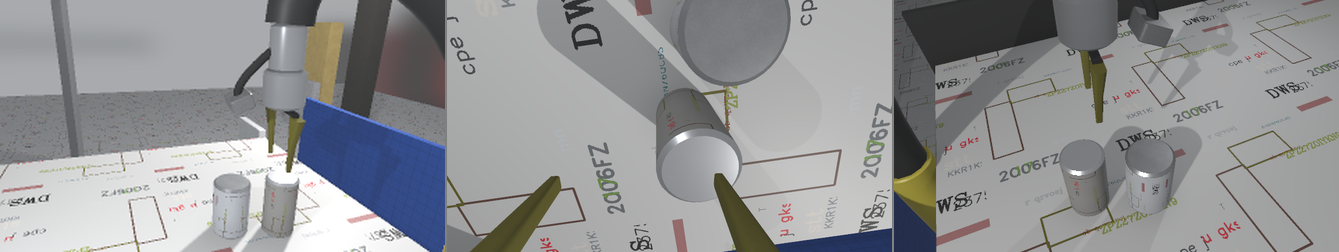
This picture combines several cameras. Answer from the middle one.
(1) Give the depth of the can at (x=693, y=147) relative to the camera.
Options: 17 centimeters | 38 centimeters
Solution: 17 centimeters
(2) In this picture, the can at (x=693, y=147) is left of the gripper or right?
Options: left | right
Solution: right
